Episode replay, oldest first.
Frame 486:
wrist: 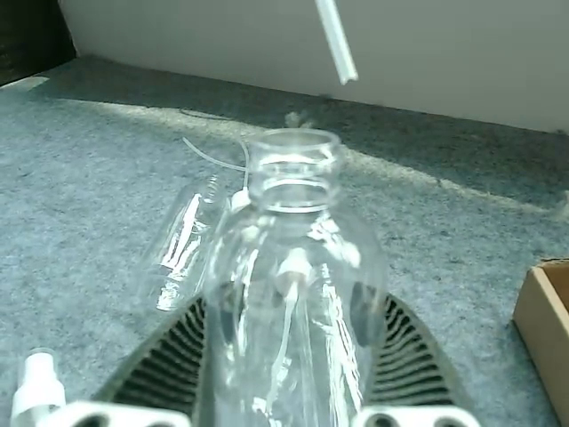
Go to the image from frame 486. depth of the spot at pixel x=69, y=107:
50.2 centimetres
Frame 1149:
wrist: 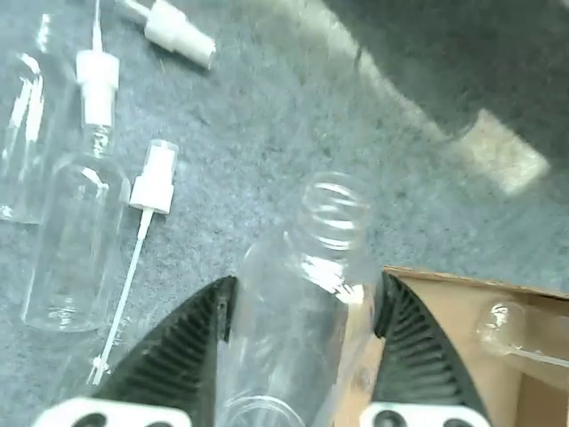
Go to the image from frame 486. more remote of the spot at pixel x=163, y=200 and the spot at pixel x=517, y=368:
The spot at pixel x=163, y=200
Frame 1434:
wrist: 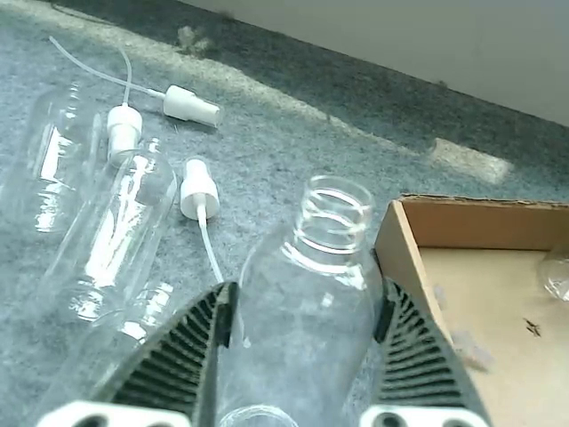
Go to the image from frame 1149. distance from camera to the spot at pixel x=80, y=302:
24.4 centimetres
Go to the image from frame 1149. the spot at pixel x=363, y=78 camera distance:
26.9 centimetres
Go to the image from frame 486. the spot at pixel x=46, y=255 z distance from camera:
29.1 centimetres
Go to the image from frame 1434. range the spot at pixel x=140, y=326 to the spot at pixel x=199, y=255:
5.0 centimetres
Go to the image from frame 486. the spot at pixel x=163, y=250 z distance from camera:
28.7 centimetres
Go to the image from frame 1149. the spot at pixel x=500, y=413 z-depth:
28.1 centimetres
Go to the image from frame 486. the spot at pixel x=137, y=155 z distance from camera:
40.0 centimetres
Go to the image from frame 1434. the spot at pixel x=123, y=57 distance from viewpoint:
35.7 centimetres
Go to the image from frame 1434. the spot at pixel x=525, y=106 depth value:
39.6 centimetres
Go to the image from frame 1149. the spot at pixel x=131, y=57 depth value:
24.7 centimetres
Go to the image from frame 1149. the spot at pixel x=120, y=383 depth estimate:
7.7 centimetres
